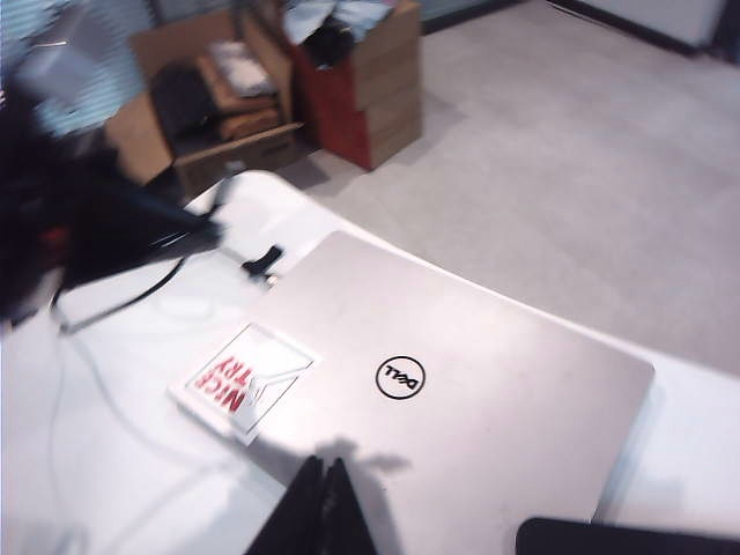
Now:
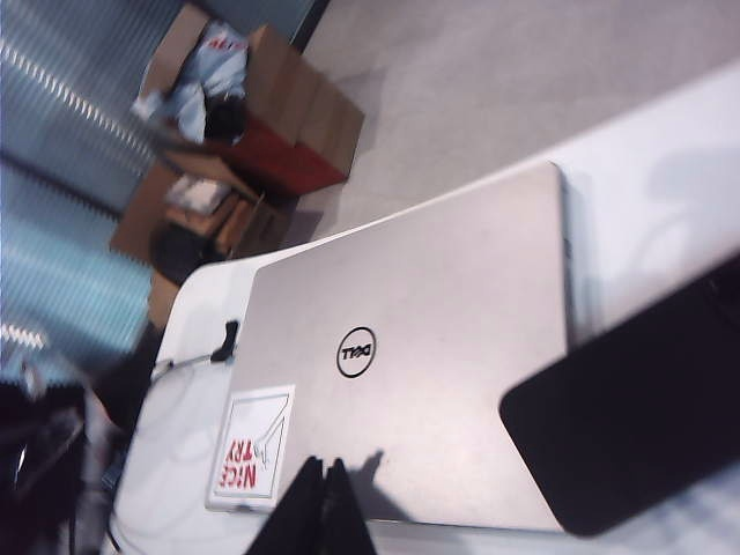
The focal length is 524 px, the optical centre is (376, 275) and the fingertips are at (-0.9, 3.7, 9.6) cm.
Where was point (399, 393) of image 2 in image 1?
[426, 442]
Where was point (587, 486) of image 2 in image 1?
out of view
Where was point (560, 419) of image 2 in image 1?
out of view
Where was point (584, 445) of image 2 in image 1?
out of view
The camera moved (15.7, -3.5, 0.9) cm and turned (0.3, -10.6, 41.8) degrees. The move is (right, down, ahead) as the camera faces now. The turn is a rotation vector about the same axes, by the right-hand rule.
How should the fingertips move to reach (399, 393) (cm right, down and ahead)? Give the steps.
Match in image 1: (426, 442)
Lens distortion: small
Corrected for the turn = (426, 442) rotated by (-0.3, 10.6, -41.8) degrees = (626, 339)
Disparity in x = 626 - 399 = 227 px
Pixels from centre = 626 - 376 = 250 px
Depth = (focal length × move right - pixels from centre × move ahead) / disparity = (524 × 15.7 - 250 × 0.9) / 227 = (8226.8 - 225) / 227 = 8001.8 / 227 = 35.3 cm
Right of the camera = (x - centre x) × depth / focal length = (399 - 376) × 35.3 / 524 = 1.5 cm
Down from the camera = (y - centre y) × depth / focal length = (393 - 275) × 35.3 / 524 = 7.9 cm
Offset = (right, down, depth) - fingertips = (1.5, 7.9, 35.3) - (-0.9, 3.7, 9.6) = (2.4, 4.2, 25.7) cm
Between the fingers? no
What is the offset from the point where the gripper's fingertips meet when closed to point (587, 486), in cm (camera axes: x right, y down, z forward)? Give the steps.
Match in image 1: out of view, so can't triangulate
Depth by eye ≈ 24.8 cm
Right of the camera = (x - centre x) × depth / focal length = (587 - 376) × 24.8 / 524 = 10.0 cm
Down from the camera = (y - centre y) × depth / focal length = (486 - 275) × 24.8 / 524 = 10.0 cm
Offset = (right, down, depth) - fingertips = (10.0, 10.0, 24.8) - (-0.9, 3.7, 9.6) = (10.9, 6.3, 15.2) cm
Between the fingers? no
